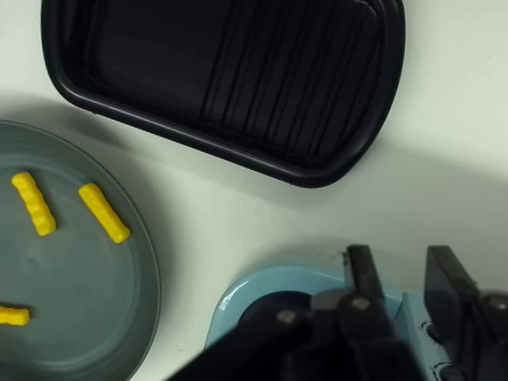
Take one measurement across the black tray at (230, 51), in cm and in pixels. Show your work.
Physical size ≈ 25.5 cm
Edges: (49, 71), (400, 71)
Apparent size = 400 - 49 = 351 px
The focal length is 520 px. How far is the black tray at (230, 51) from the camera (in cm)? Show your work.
Distance = focal length · physical size / apparent size = 520 · 25.5 / 351 = 37.8 cm
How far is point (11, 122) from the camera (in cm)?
38.7
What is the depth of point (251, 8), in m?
0.38
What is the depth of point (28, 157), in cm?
41.9
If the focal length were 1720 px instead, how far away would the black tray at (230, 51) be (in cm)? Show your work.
Distance = focal length · physical size / apparent size = 1720 · 25.5 / 351 = 125.0 cm
